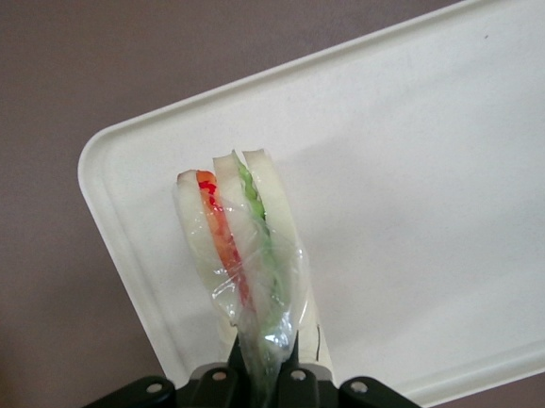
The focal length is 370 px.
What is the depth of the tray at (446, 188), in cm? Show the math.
Actual span ≈ 27.3 cm
Edges: (325, 51), (433, 405)
Span in pixels = sqrt((433 - 325)^2 + (405 - 51)^2) = 370 px
Depth = focal length * actual span / span in pixels = 370 * 27.3 / 370 = 27.3 cm
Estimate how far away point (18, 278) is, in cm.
26.4
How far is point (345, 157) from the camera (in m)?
0.248
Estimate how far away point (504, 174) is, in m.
0.253
